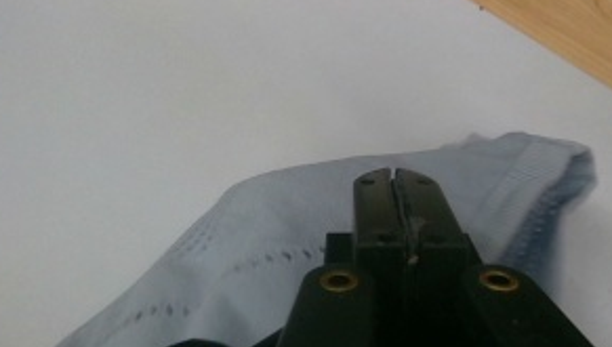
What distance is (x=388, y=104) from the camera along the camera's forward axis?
236 mm

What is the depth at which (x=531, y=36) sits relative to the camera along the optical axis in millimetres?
273

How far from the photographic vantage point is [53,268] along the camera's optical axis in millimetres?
212

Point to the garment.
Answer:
(249, 238)

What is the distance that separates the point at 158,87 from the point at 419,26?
151mm

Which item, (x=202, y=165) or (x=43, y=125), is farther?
(x=43, y=125)

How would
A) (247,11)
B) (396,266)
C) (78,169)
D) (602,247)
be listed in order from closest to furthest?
(396,266), (602,247), (78,169), (247,11)

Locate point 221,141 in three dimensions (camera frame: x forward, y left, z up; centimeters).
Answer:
(23.7, 4.2, 1.6)

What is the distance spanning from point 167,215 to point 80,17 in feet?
0.530

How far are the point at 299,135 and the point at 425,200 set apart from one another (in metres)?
0.144

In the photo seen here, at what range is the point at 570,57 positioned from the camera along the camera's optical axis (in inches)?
10.27

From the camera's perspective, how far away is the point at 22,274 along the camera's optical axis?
21.2 centimetres

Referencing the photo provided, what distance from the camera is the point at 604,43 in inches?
10.35

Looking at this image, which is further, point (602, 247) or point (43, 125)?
point (43, 125)

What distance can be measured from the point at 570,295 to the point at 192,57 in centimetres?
22.8

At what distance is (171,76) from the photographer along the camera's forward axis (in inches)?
10.42

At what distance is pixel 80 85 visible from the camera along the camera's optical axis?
270 mm

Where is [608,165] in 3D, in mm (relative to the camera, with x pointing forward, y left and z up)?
(201, -142, 4)
